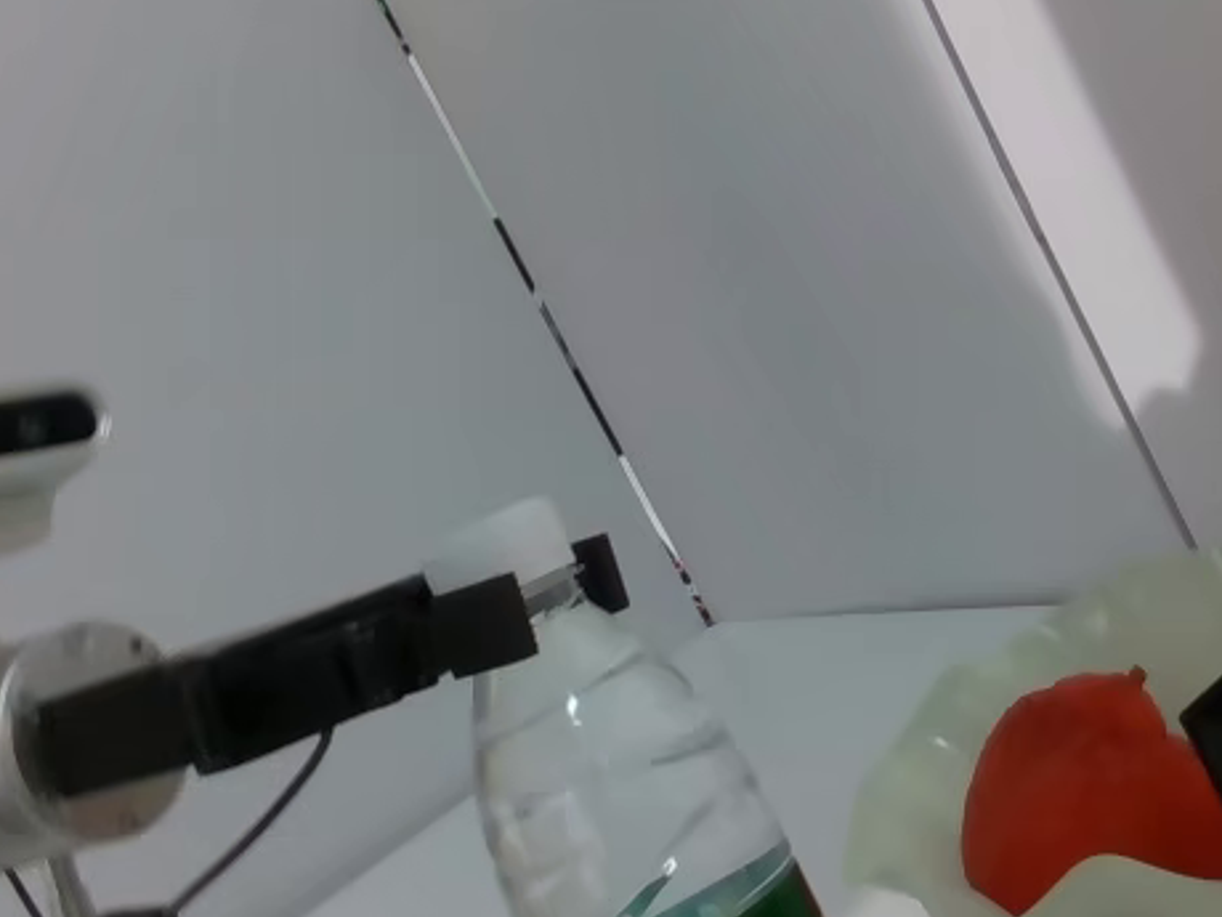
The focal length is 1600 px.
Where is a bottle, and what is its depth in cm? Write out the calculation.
Location: (649, 873)
Endpoints: (493, 852), (726, 735)
Size in pixels = sqrt((726 - 493)^2 + (852 - 735)^2) = 261 px
Real size ≈ 6.7 cm
Depth = focal length * real size / size in pixels = 1600 * 6.7 / 261 = 41.1 cm
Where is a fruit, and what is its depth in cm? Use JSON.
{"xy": [1085, 777], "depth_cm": 45.3}
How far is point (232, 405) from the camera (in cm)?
90.4
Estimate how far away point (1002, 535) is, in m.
0.765
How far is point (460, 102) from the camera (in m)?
0.953
